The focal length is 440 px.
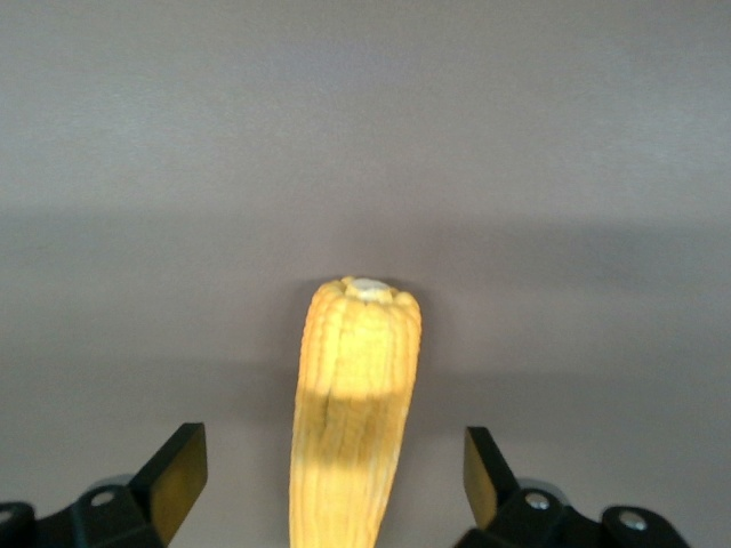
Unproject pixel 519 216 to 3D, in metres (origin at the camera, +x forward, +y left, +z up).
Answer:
(0.201, -0.069, 0.027)

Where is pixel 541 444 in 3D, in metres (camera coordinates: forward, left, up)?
(0.226, -0.089, -0.087)

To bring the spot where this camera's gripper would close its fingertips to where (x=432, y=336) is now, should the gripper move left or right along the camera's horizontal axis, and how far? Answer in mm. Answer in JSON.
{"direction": "right", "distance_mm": 42}

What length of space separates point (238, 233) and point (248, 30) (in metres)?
0.089

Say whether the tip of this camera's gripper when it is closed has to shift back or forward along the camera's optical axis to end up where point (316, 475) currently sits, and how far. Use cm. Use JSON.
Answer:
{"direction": "forward", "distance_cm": 2.3}

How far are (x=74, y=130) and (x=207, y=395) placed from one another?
0.465ft

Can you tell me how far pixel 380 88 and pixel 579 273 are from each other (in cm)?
12.4

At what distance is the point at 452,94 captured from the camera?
0.191 metres

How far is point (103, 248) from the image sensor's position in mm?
214

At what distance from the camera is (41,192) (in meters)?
0.209

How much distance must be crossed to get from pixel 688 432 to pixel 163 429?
27.1 centimetres

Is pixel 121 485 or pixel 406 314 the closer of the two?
pixel 121 485

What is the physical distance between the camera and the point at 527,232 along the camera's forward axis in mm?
203

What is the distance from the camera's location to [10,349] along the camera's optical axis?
0.228 metres

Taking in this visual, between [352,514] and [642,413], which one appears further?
[642,413]

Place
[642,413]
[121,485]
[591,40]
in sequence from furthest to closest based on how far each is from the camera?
1. [642,413]
2. [591,40]
3. [121,485]

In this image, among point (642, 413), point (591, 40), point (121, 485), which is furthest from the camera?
point (642, 413)

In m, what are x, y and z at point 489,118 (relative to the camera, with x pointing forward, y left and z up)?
(0.193, -0.053, 0.069)

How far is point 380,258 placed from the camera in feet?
0.686

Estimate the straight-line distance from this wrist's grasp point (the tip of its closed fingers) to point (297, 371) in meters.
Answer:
0.066

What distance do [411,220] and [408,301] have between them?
39mm

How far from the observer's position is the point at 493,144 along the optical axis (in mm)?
195

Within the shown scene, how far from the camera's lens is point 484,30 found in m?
0.185

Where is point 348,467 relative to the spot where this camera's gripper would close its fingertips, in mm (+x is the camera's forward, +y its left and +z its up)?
(21, -3, -21)

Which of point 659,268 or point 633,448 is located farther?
point 633,448

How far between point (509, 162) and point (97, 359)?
0.740ft

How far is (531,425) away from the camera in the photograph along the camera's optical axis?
22.4cm
